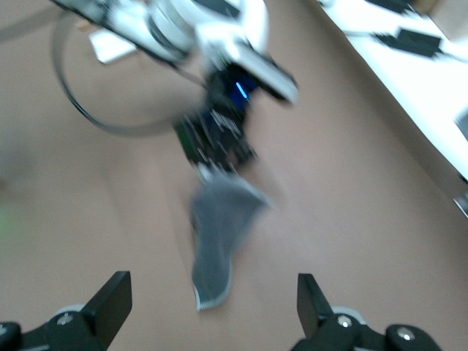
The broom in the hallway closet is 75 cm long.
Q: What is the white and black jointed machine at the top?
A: Robot
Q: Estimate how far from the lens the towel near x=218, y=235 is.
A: approx. 519 mm
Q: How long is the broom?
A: The broom is 75 cm long.
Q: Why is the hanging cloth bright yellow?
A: The hanging cloth is actually grey, not bright yellow.
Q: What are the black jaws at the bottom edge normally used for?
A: They are used for gripping and holding objects.
